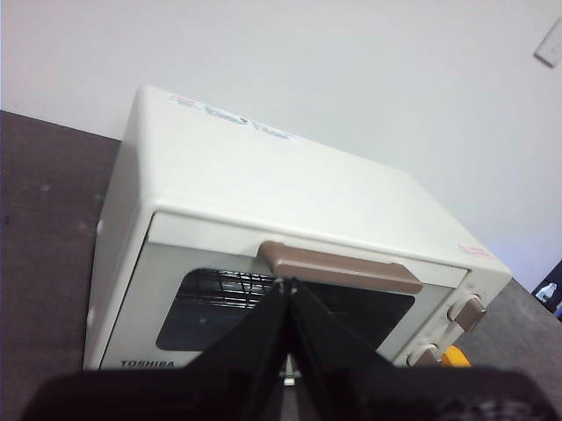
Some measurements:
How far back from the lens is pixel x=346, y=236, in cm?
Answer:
That's 29.9 cm.
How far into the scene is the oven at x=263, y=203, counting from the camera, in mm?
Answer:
Depth: 286 mm.
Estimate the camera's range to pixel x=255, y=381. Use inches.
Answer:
The depth is 3.0 in.
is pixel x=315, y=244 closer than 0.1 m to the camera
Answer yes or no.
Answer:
no
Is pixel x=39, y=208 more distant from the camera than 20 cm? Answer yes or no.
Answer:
yes
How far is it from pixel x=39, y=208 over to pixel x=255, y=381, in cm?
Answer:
50.6 cm
